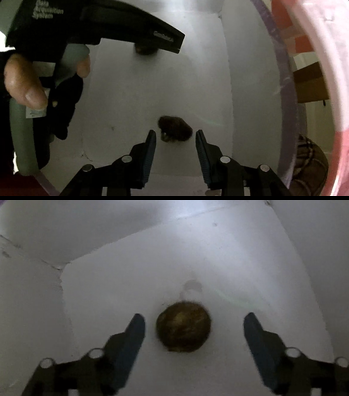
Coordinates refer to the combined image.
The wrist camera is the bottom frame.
what is distance between the round brown fruit at [183, 327] and the box at [136, 200]
I need it in centimeters. Roughly is fine. Answer: approximately 11 centimetres
To grasp the round brown fruit at [183, 327], what opening width is needed? I need it in centimeters. Roughly is fine. Answer: approximately 5 centimetres
